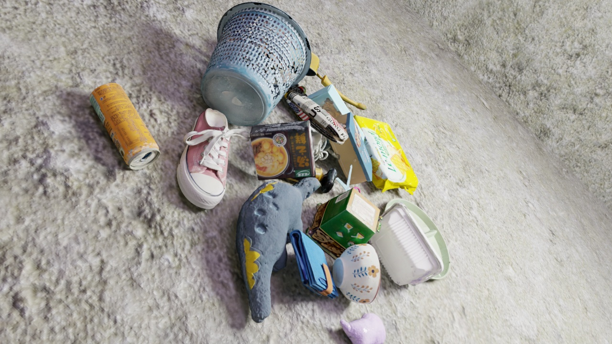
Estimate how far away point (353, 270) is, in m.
0.802
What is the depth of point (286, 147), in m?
0.832
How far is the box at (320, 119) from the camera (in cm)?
97.0
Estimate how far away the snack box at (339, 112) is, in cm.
111.3
